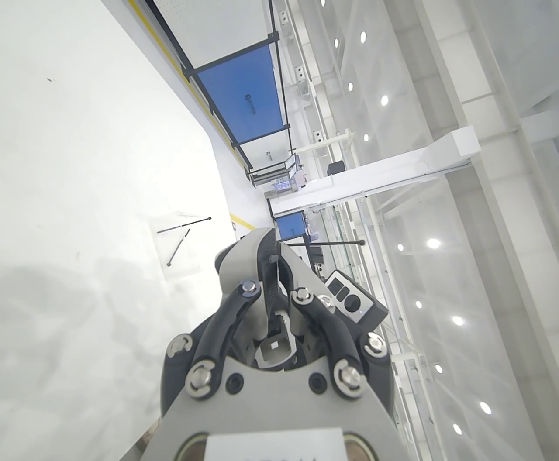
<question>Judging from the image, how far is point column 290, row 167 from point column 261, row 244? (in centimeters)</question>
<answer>288.5 centimeters</answer>
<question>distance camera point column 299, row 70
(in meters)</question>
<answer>4.189 meters</answer>
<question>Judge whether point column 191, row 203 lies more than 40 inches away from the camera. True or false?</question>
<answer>false</answer>
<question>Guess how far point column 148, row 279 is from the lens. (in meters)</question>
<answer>0.248 meters</answer>
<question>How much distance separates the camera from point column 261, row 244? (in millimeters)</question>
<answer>110 millimeters</answer>
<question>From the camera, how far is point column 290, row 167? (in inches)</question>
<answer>110.9 inches</answer>
